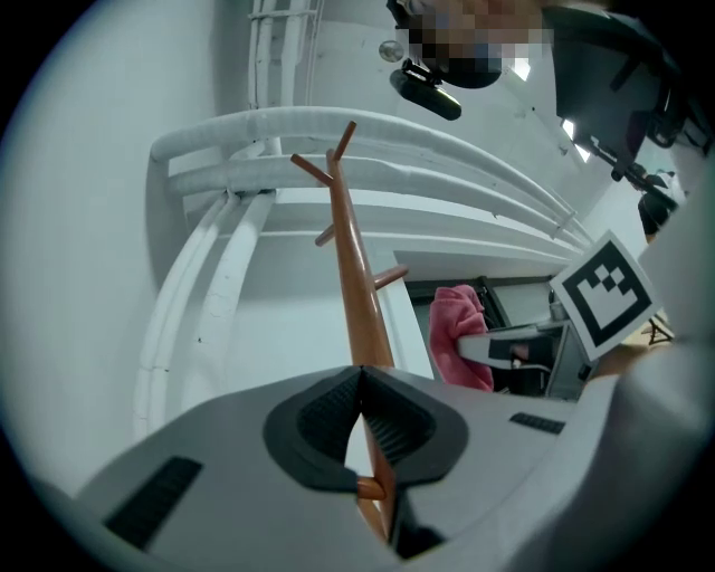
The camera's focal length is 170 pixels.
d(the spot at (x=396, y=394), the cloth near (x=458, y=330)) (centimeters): 13.3
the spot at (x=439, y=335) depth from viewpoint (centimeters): 18.1
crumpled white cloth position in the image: not in the image
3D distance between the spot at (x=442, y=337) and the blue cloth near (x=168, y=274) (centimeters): no blue cloth in this image
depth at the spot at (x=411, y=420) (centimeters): 6.4
